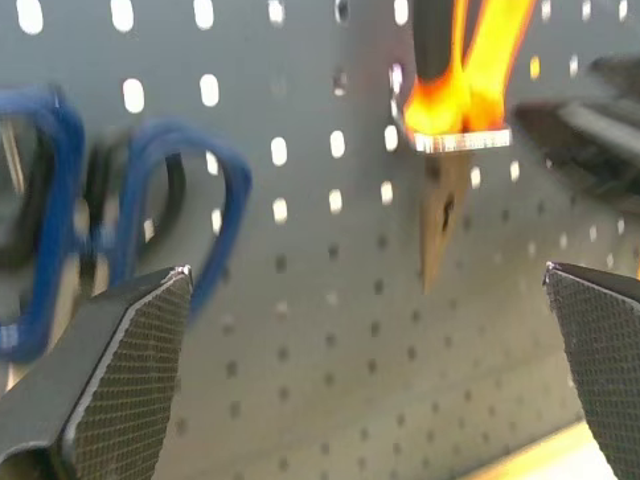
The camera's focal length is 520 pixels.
**Question:** Assess if pixel column 127, row 332 is at a larger distance from the camera than pixel column 504, row 4.
(A) Yes
(B) No
**Answer:** B

**Question:** I'd like the distance from the camera to pixel column 269, row 372.
(A) 44.5 centimeters
(B) 22.8 centimeters
**Answer:** B

**Question:** Check if pixel column 139, row 99 is closer to camera than pixel column 627, row 466.
(A) No
(B) Yes
**Answer:** A

**Question:** I need the actual distance from pixel column 139, row 99 to pixel column 188, row 5, not the on-screen one.
(A) 2.1 centimeters
(B) 3.1 centimeters
(C) 1.4 centimeters
**Answer:** B

**Question:** Is it more than 10 centimeters from the camera to pixel column 273, row 196?
(A) Yes
(B) No
**Answer:** A

**Question:** how far is pixel column 627, row 466 from pixel column 269, row 372 in real life
(A) 16.7 centimeters
(B) 10.7 centimeters
(C) 26.1 centimeters
(D) 40.8 centimeters
**Answer:** A

**Question:** Tell me the distance from the viewpoint to pixel column 188, row 5.
(A) 15.2 centimeters
(B) 5.1 centimeters
(C) 8.8 centimeters
**Answer:** A

**Question:** Compute the norm of the vector from pixel column 273, row 196 to pixel column 127, row 332.
(A) 12.0 centimeters
(B) 20.2 centimeters
(C) 33.8 centimeters
**Answer:** A

